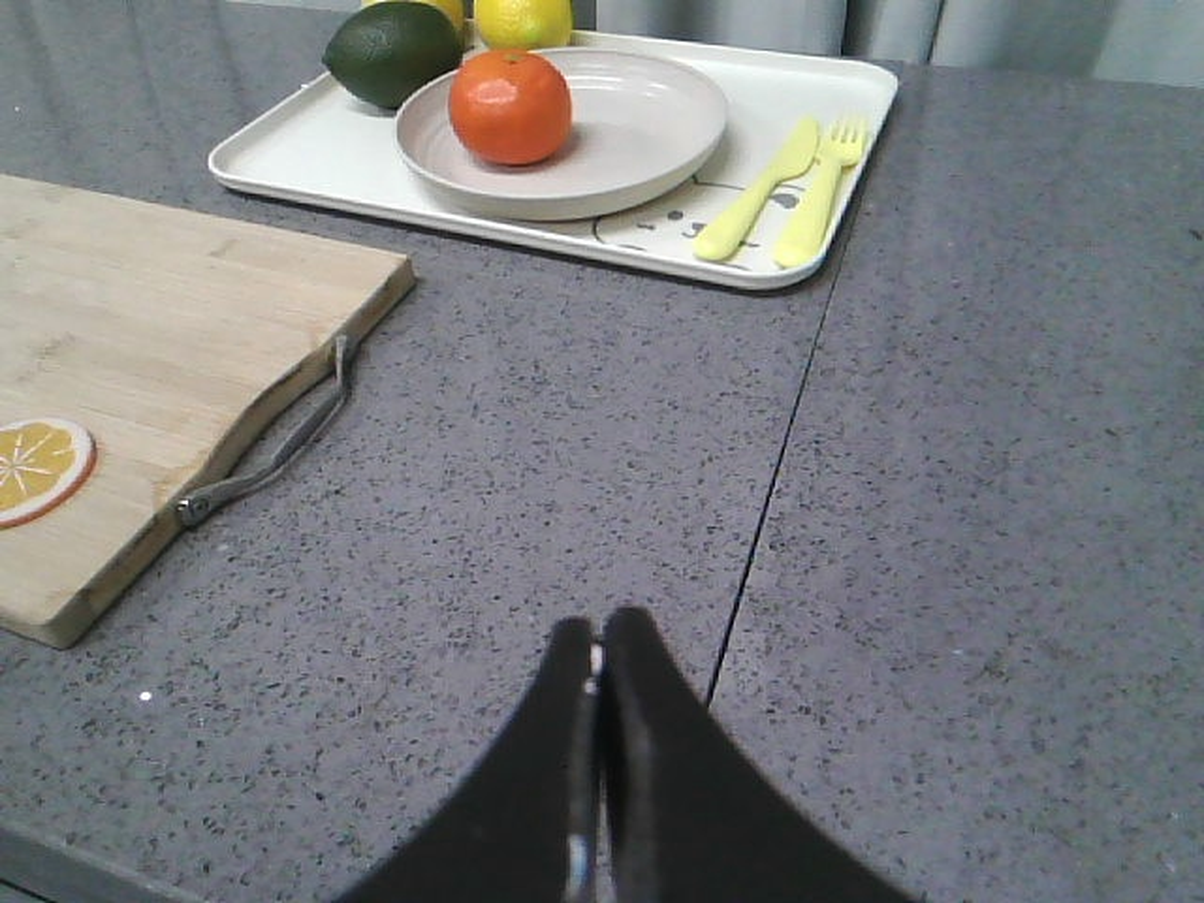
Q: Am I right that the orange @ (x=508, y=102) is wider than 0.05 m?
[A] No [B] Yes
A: B
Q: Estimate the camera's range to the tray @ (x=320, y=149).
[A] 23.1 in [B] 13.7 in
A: A
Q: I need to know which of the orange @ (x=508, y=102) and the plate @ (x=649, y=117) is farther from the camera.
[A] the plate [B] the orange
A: A
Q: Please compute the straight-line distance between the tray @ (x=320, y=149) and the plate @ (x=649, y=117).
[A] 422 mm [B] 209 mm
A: B
